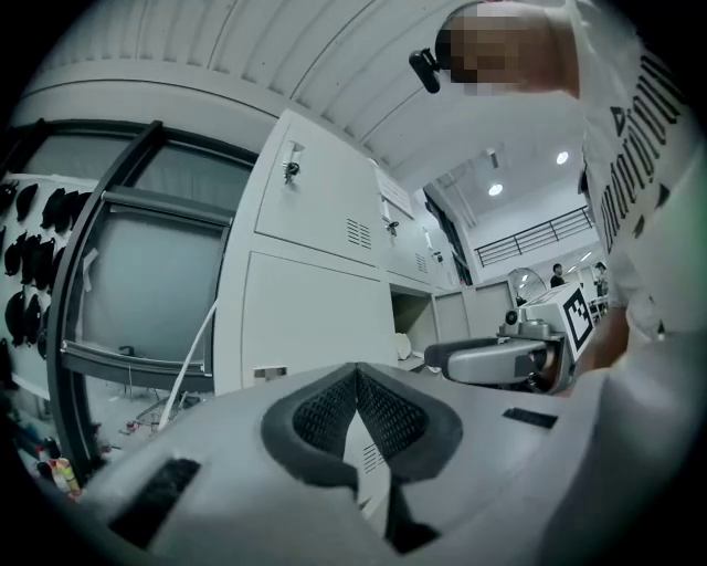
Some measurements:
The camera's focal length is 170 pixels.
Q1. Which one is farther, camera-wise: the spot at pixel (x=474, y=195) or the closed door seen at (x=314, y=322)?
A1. The spot at pixel (x=474, y=195)

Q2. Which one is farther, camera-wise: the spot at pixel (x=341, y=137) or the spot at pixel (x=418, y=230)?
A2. The spot at pixel (x=341, y=137)

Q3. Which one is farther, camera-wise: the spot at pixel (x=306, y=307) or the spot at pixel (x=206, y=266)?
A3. The spot at pixel (x=206, y=266)

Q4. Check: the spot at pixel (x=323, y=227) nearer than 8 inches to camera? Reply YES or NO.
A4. NO

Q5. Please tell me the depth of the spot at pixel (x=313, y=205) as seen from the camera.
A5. 11.7 inches

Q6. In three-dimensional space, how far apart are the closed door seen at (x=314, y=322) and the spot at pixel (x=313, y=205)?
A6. 8.5 inches

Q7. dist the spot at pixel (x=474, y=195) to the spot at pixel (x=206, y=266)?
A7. 253.9 inches

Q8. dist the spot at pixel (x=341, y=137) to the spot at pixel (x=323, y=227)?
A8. 56.6 inches

